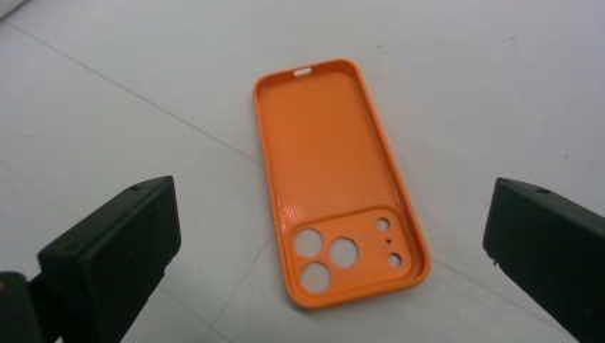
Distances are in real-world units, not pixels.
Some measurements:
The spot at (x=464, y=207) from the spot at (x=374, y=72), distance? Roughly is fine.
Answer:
~112 millimetres
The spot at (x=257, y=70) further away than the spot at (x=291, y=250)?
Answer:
Yes
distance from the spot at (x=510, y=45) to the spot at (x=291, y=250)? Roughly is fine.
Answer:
~215 millimetres
